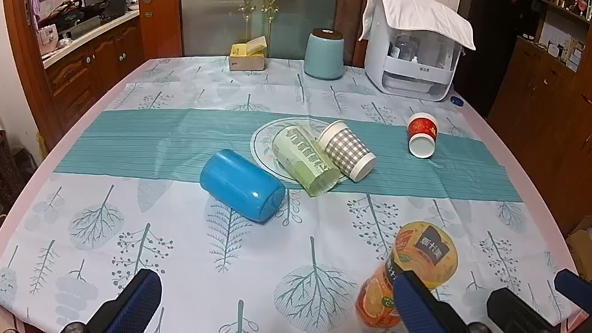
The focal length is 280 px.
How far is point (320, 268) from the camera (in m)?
0.41
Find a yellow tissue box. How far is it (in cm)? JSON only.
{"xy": [247, 57], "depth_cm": 90.1}
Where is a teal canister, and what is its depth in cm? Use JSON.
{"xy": [324, 54], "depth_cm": 85.5}
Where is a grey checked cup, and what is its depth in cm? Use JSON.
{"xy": [346, 149], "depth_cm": 52.1}
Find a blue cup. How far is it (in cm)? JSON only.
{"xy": [243, 185], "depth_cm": 43.3}
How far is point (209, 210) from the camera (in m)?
0.47
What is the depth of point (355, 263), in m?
0.42
